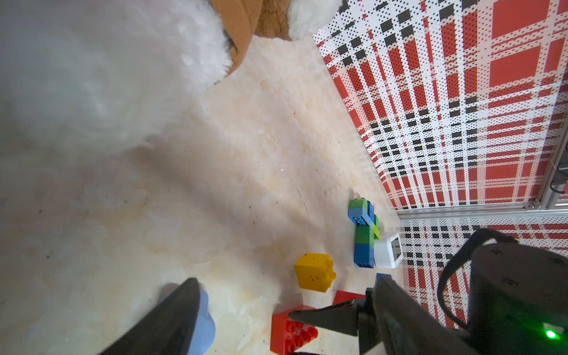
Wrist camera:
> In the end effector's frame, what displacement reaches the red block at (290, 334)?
Right: 0.4 cm, down: 14.9 cm and forward: 5.5 cm
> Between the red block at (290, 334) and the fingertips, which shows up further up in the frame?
The fingertips
